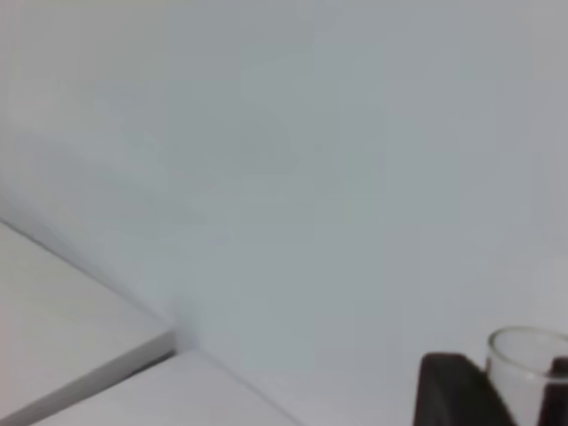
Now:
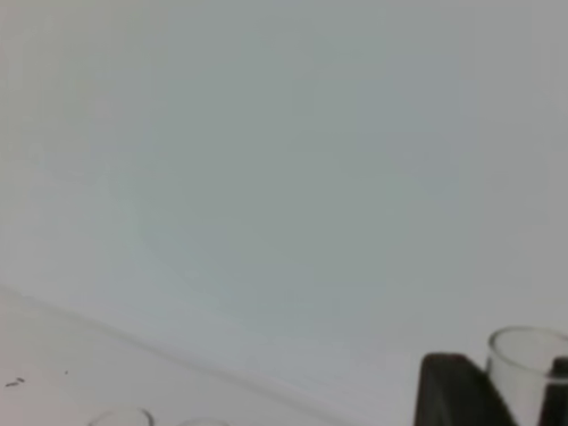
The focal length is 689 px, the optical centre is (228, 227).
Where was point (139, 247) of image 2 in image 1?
[291, 360]
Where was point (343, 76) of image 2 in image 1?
[418, 310]
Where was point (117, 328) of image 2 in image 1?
[275, 404]
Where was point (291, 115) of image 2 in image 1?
[387, 320]
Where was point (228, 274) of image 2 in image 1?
[347, 395]
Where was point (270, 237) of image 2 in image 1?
[373, 383]
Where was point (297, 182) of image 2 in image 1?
[390, 357]
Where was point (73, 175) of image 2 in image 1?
[253, 306]
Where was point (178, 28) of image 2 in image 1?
[322, 250]
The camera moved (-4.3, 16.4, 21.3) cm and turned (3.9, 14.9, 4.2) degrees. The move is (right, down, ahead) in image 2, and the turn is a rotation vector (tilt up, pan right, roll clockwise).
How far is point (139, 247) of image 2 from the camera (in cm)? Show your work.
Same point in image 1: (291, 360)
Lens distortion: small
Without the rotation = (291, 360) rotated by (-3.9, -14.9, -4.2) degrees = (122, 412)
Parallax in y = 412 − 247 = 165 px
Pixels from centre = 412 − 227 = 185 px
Depth = (focal length × move down − pixels from centre × move ahead) / parallax = (689 × 16.4 − 185 × 21.3) / 165 = (11299.6 − 3940.5) / 165 = 7359.1 / 165 = 44.6 cm
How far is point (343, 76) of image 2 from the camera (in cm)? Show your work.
Same point in image 1: (418, 310)
Lens distortion: small
Without the rotation = (418, 310) rotated by (-3.9, -14.9, -4.2) degrees = (242, 347)
Parallax in y = 347 − 76 = 271 px
Pixels from centre = 347 − 227 = 120 px
Depth = (focal length × move down − pixels from centre × move ahead) / parallax = (689 × 16.4 − 120 × 21.3) / 271 = (11299.6 − 2556) / 271 = 8743.6 / 271 = 32.3 cm
